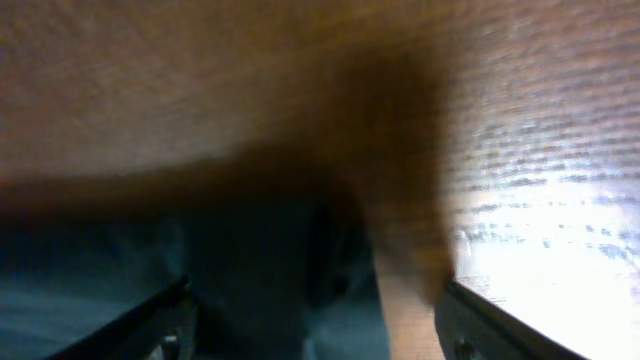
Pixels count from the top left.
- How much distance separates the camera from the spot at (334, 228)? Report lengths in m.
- Depth: 0.089 m.
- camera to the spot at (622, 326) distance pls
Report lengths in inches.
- 3.6 in, roughly.
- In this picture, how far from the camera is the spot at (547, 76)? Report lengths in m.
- The spot at (547, 76) sits about 0.068 m away.
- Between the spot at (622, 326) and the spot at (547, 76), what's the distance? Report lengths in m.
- Around 0.077 m, point to point.
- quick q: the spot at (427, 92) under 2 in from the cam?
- No
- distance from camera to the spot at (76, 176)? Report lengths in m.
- Maybe 0.100 m.
